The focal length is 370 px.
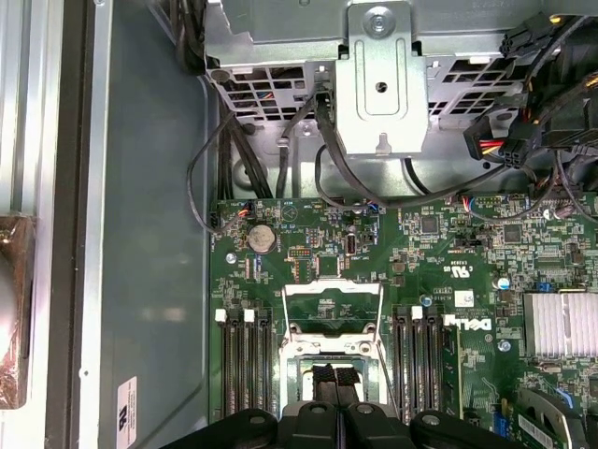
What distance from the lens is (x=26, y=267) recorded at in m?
0.303

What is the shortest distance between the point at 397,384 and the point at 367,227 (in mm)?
113

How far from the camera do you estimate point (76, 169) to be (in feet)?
0.438

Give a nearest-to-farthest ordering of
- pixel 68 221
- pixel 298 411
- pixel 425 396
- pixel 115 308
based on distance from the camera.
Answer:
pixel 298 411
pixel 68 221
pixel 115 308
pixel 425 396

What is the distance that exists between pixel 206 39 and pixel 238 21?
4.5cm

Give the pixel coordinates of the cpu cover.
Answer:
(331, 287)

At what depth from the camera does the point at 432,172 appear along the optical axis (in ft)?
0.932

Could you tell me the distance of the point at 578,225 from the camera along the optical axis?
0.260 metres

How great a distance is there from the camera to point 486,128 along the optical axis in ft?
0.758

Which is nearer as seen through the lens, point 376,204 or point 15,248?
point 376,204

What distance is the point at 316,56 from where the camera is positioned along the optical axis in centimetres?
20.2

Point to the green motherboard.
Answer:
(448, 246)

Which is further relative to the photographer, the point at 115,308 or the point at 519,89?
the point at 519,89

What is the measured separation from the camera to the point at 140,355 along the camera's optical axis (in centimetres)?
17.9

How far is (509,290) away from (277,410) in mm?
186

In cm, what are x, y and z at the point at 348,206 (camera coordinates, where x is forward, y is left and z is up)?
(27.1, -3.6, 1.7)

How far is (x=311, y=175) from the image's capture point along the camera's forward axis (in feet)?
0.959

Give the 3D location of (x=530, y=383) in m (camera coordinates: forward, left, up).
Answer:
(0.254, -0.161, -0.107)

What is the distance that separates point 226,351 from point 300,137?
17.2 cm
